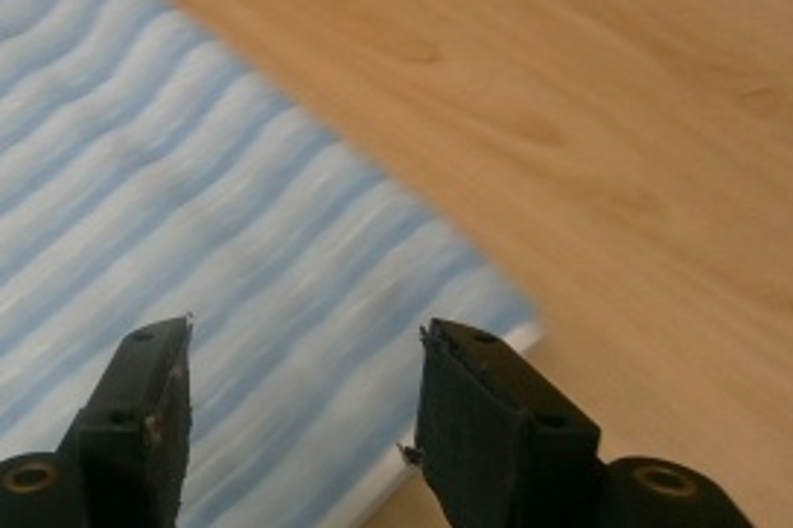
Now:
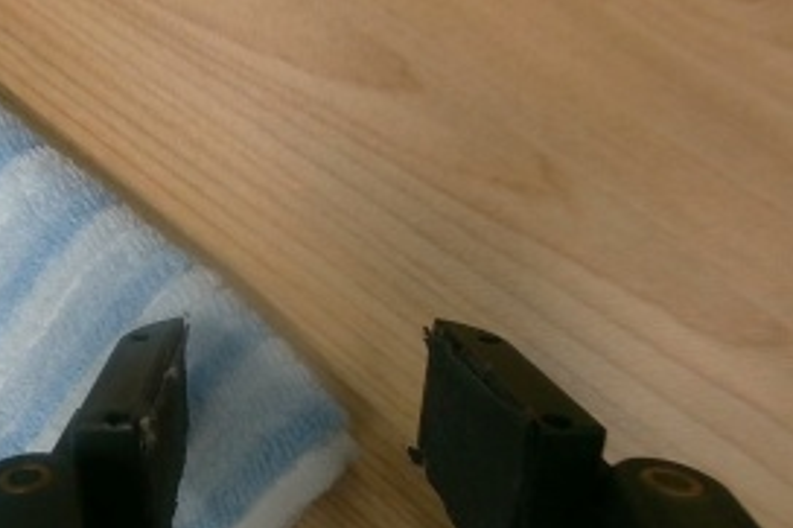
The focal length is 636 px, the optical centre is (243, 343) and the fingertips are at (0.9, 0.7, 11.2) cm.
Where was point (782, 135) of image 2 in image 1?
[790, 191]
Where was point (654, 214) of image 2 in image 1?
[717, 227]
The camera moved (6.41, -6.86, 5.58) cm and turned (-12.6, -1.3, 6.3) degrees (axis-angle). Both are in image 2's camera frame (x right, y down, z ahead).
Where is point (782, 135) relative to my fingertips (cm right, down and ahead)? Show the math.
Match in image 1: (790, 191)
Lens distortion: small
With the camera's turn undone = (790, 191) rotated by (12.6, 1.3, -6.3) degrees = (839, -43)
Disparity in y = -43 - 135 = -178 px
Pixels from centre = -43 - 343 = -386 px
Depth = (focal length · move down - pixels from centre · move ahead) / disparity = (636 · (-6.86) - (-386) · 5.58) / (-178) = (-4362.96 - (-2153.88)) / (-178) = -2209.08 / (-178) = 12.4 cm
Right of the camera = (x - centre x) · depth / focal length = (782 - 243) · 12.4 / 636 = 10.5 cm
Down from the camera = (y - centre y) · depth / focal length = (135 - 343) · 12.4 / 636 = -4.1 cm
From the fingertips = (right, down, depth) - fingertips = (10.5, -4.1, 12.4) - (0.9, 0.7, 11.2) = (9.6, -4.8, 1.2) cm
Would the fingertips close on that exact spot? no
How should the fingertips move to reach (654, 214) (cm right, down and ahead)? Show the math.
Match in image 1: (717, 227)
Lens distortion: small
With the camera's turn undone = (717, 227) rotated by (12.6, 1.3, -6.3) degrees = (753, 11)
Disparity in y = 11 - 214 = -203 px
Pixels from centre = 11 - 343 = -332 px
Depth = (focal length · move down - pixels from centre · move ahead) / disparity = (636 · (-6.86) - (-332) · 5.58) / (-203) = (-4362.96 - (-1852.56)) / (-203) = -2510.4 / (-203) = 12.4 cm
Right of the camera = (x - centre x) · depth / focal length = (654 - 243) · 12.4 / 636 = 8.0 cm
Down from the camera = (y - centre y) · depth / focal length = (214 - 343) · 12.4 / 636 = -2.5 cm
From the fingertips = (right, down, depth) - fingertips = (8.0, -2.5, 12.4) - (0.9, 0.7, 11.2) = (7.1, -3.2, 1.2) cm
Would the fingertips close on that exact spot? no
